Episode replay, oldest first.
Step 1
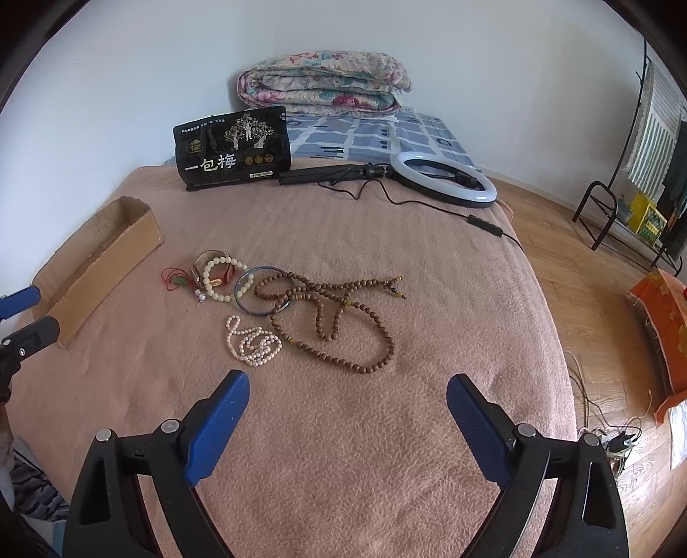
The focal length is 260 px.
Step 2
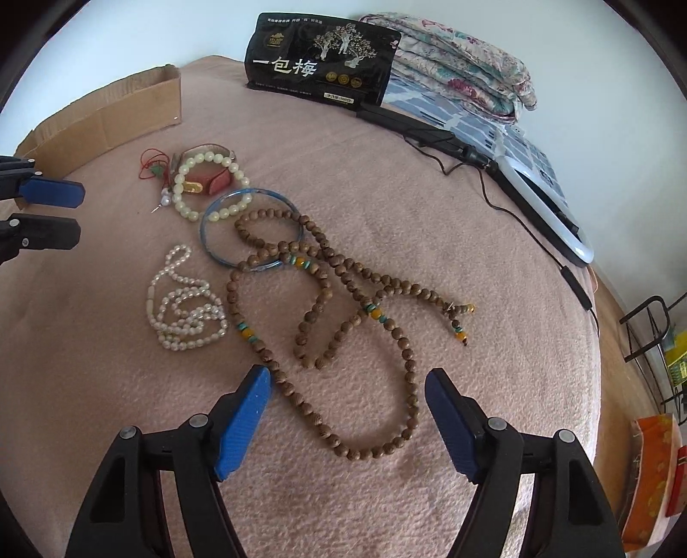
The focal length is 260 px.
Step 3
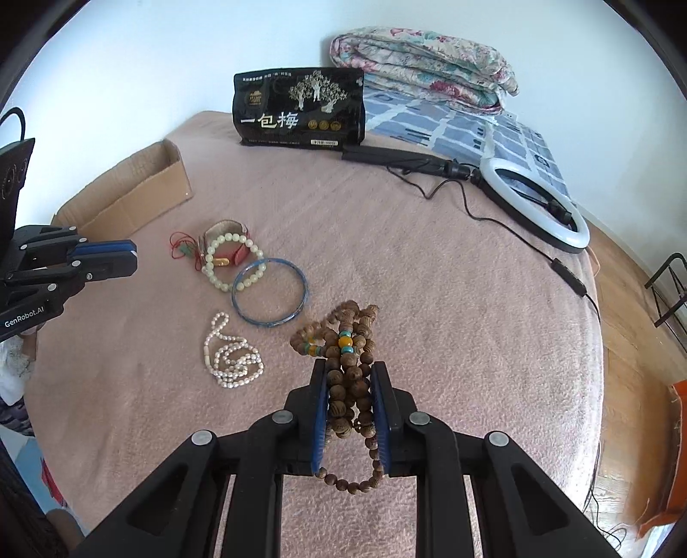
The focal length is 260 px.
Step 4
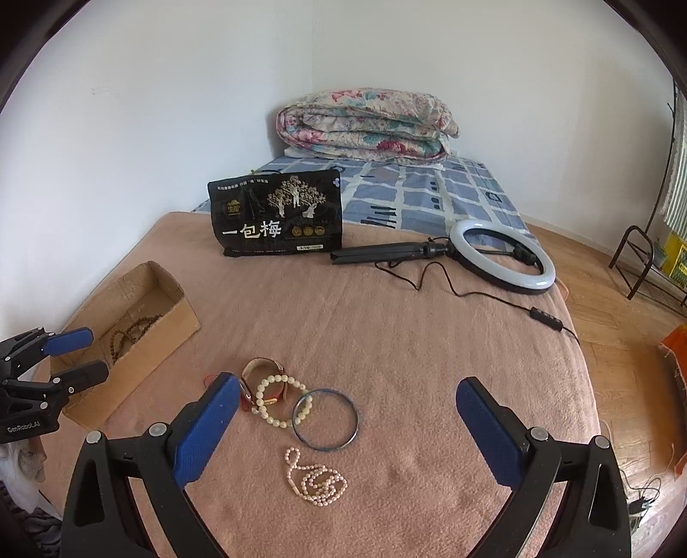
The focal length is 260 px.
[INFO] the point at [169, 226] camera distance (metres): 0.558
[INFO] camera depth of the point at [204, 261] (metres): 0.461
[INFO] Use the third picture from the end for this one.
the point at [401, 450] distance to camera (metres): 0.119
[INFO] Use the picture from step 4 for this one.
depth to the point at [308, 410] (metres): 0.263
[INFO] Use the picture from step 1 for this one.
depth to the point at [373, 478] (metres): 0.179
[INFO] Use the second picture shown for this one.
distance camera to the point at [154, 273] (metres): 0.130
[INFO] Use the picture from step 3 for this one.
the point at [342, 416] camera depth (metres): 0.101
